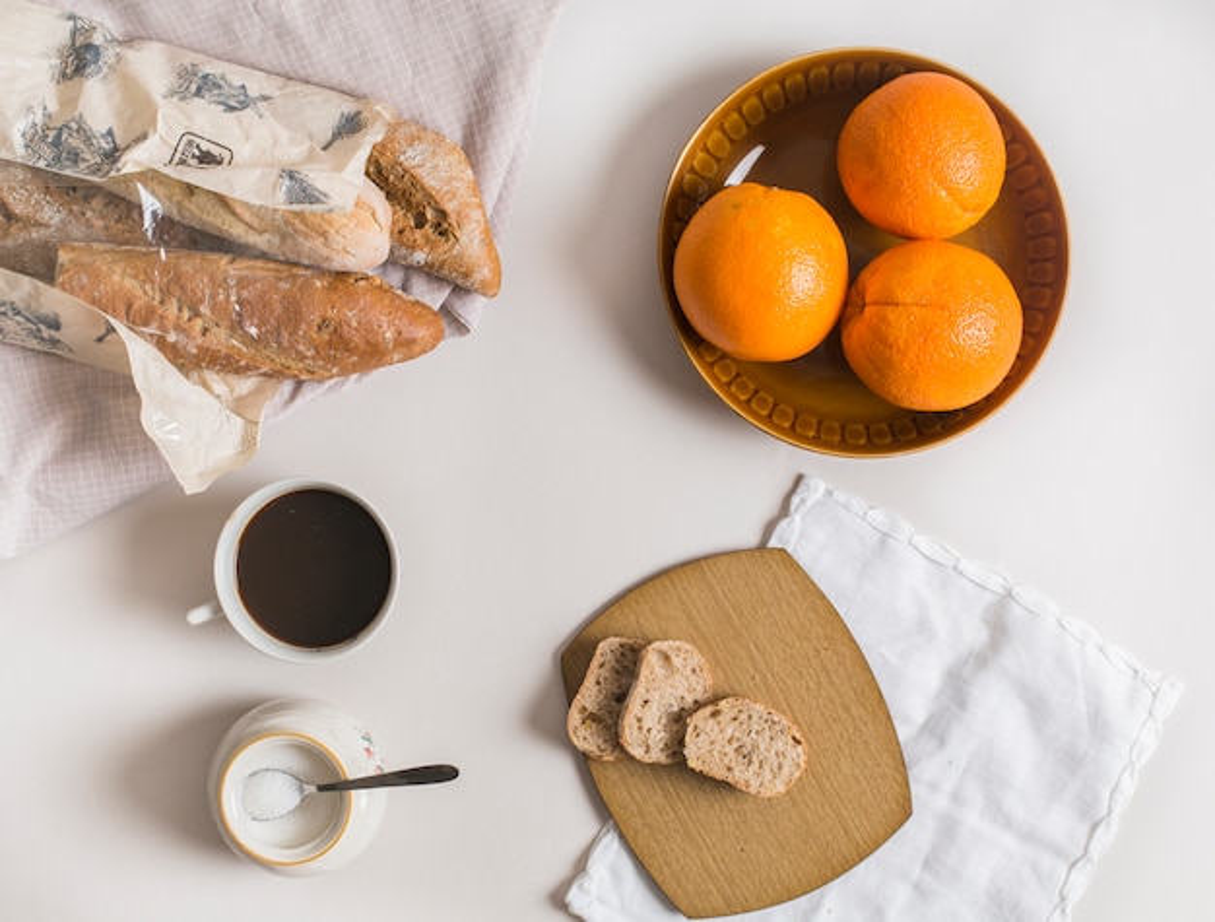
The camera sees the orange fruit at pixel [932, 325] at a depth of 0.761 meters.
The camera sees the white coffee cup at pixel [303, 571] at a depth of 0.810 meters.
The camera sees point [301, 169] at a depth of 0.776 meters.
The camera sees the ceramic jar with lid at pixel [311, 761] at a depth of 0.807 meters.
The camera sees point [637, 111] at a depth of 0.851 meters.
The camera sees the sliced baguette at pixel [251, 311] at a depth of 0.788 meters.
